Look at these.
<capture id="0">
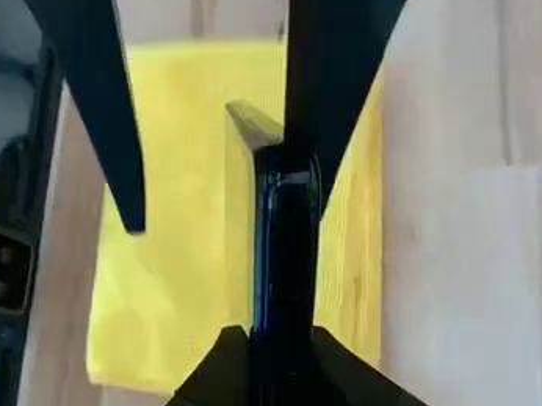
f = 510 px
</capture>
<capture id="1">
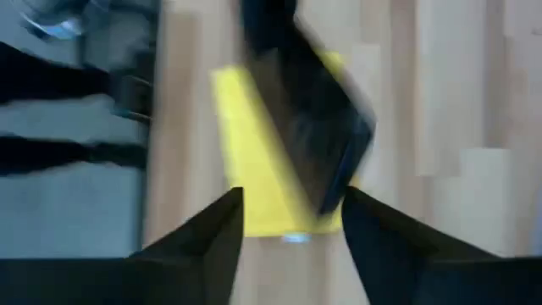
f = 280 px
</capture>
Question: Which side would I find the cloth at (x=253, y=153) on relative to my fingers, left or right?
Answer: left

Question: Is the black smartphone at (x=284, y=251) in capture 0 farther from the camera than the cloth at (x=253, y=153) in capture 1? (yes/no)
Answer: no

